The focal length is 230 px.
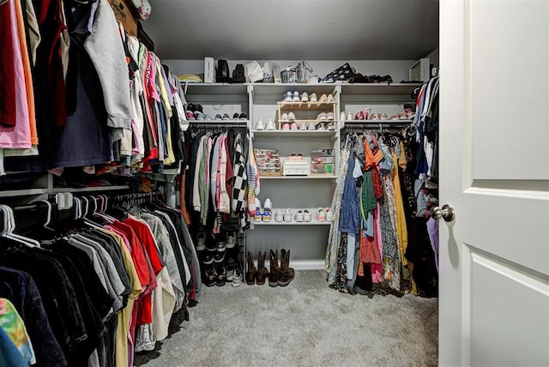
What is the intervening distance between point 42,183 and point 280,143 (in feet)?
6.20

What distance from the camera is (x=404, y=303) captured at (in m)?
1.81

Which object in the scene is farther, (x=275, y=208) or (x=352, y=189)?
(x=275, y=208)

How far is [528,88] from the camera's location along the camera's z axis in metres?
0.51

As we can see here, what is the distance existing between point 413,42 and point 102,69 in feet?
8.19

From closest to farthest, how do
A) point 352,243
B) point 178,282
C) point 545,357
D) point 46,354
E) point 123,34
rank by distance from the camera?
point 545,357
point 46,354
point 123,34
point 178,282
point 352,243

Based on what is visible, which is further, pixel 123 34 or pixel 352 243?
pixel 352 243

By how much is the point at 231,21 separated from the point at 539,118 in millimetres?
2041

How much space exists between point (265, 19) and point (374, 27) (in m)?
0.93

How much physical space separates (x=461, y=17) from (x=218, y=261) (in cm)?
220

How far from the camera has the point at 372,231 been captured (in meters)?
1.94

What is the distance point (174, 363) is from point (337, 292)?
132cm

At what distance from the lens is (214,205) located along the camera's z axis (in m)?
1.91

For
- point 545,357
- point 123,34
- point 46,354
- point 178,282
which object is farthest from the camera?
point 178,282

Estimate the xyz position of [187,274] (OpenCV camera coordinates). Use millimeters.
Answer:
(-580, 609, 1510)

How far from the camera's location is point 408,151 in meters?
1.99

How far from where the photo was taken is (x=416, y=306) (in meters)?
1.78

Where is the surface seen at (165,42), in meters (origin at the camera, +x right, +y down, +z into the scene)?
(-1.03, -1.33, 2.13)

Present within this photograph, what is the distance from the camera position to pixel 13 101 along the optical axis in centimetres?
62

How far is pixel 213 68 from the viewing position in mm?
2178

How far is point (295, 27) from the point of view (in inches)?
75.8

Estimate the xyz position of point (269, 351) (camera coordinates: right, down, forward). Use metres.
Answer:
(-0.03, 0.98, 1.33)

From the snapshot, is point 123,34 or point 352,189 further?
point 352,189
